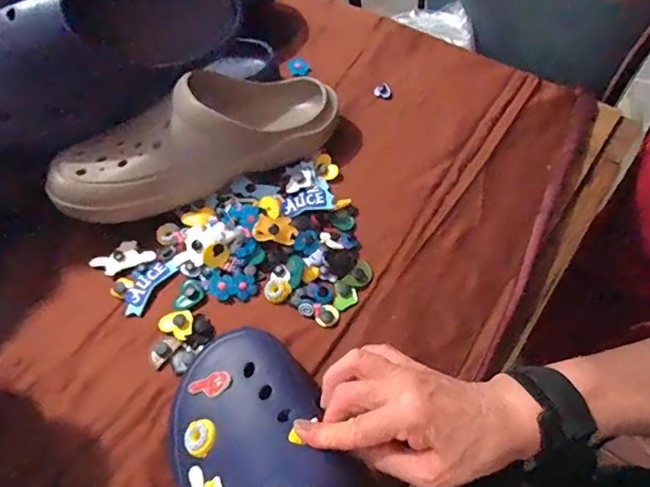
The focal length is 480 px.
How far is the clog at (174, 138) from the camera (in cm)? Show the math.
Edges: (49, 199), (331, 87)
Physical size ≈ 30.1 cm
Apparent size = √((331 - 49)² + (199 - 87)²) = 303 px
Depth = focal length × physical size / apparent size = 480 × 30.1 / 303 = 47.7 cm
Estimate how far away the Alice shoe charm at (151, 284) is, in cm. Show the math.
Edges: (174, 258), (125, 315)
Physical size ≈ 7.1 cm
Apparent size = √((174 - 125)² + (315 - 258)²) = 75 px
Depth = focal length × physical size / apparent size = 480 × 7.1 / 75 = 45.4 cm
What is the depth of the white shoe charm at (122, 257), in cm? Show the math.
Edges: (88, 264), (157, 254)
Physical size ≈ 6.8 cm
Apparent size = √((157 - 88)² + (264 - 254)²) = 70 px
Depth = focal length × physical size / apparent size = 480 × 6.8 / 70 = 46.6 cm
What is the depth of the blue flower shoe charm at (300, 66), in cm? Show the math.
Edges: (287, 67), (310, 67)
Physical size ≈ 2.9 cm
Apparent size = 310 - 287 = 23 px
Depth = focal length × physical size / apparent size = 480 × 2.9 / 23 = 60.5 cm
